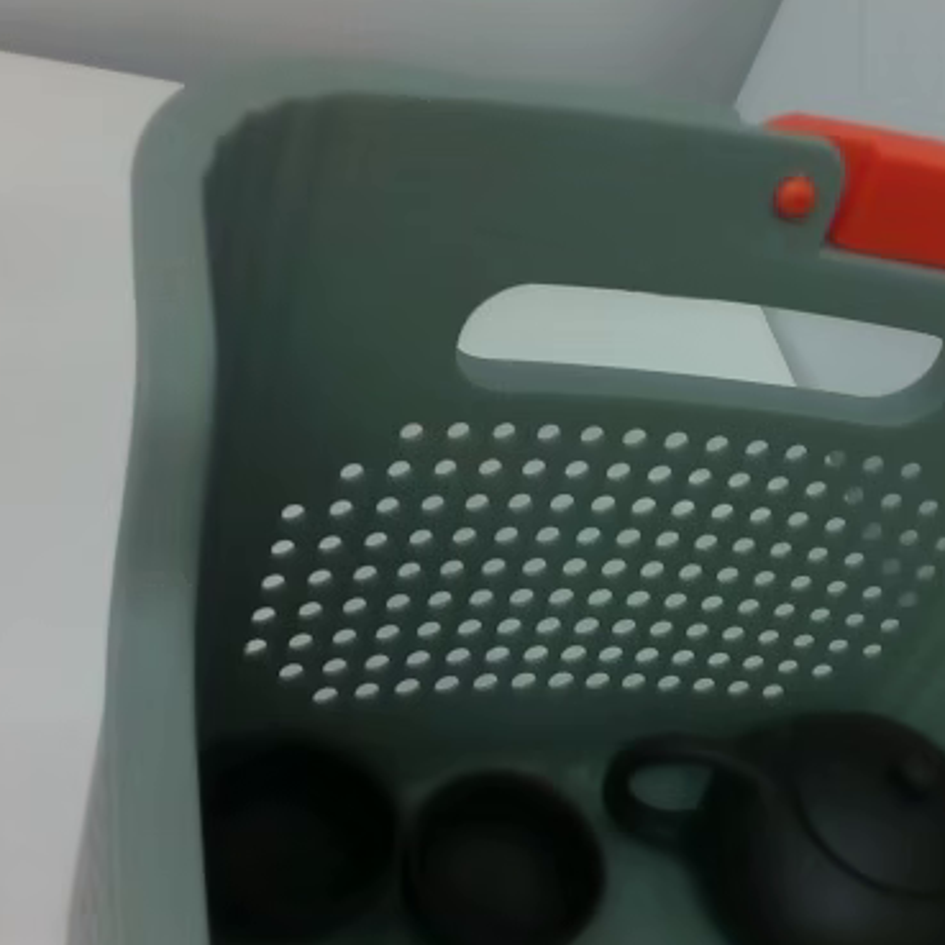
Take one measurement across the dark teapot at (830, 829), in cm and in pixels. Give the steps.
Real size ≈ 6.9 cm
Opposite edges: (729, 931), (922, 738)
Size in pixels = √((922 - 729)² + (931 - 738)²) = 273 px
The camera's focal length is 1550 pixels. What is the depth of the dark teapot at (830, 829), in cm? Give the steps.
Depth = focal length · real size / size in pixels = 1550 · 6.9 / 273 = 39.2 cm
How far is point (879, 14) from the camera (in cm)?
55.9
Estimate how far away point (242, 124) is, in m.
0.226
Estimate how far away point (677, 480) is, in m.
0.345
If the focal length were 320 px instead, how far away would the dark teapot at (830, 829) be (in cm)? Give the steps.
Depth = focal length · real size / size in pixels = 320 · 6.9 / 273 = 8.1 cm
